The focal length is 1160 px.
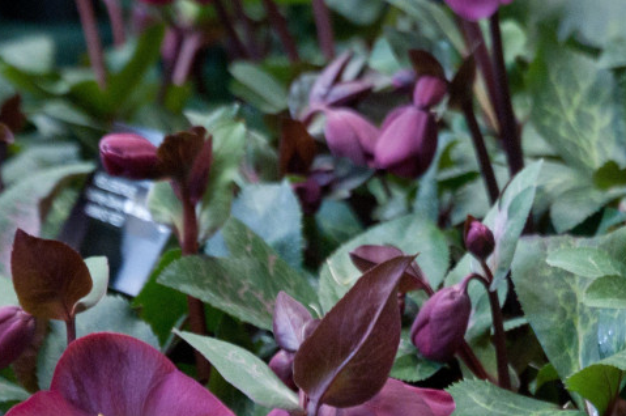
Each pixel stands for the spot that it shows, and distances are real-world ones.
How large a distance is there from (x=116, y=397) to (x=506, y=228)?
0.25m

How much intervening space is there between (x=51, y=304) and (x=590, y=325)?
320 mm

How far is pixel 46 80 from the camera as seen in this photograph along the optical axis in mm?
1309

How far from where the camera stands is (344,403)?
50cm

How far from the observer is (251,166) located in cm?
93

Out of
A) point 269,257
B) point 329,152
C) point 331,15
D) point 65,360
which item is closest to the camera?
point 65,360

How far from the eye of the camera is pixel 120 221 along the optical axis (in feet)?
2.97

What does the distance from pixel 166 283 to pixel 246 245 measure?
90mm

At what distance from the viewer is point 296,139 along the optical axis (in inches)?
33.6

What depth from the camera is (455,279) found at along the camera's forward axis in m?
0.71

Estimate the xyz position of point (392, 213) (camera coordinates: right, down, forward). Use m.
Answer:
(0.07, 0.01, 0.96)

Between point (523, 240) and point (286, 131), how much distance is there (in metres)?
0.20

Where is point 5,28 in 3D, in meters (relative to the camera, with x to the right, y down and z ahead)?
(-0.55, -0.32, 2.09)

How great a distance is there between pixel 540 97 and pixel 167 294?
1.20ft

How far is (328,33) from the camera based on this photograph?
120 cm

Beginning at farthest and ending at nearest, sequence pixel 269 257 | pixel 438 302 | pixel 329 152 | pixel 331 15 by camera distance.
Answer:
pixel 331 15 → pixel 329 152 → pixel 269 257 → pixel 438 302

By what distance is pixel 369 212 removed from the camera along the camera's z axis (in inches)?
40.2

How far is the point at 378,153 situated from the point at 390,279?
0.30 metres

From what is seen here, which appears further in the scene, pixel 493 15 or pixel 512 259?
pixel 493 15

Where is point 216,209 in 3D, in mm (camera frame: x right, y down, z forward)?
(-65, 2, 780)

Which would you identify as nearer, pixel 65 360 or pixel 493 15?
pixel 65 360

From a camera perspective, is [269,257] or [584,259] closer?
[584,259]

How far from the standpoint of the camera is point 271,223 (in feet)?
2.76
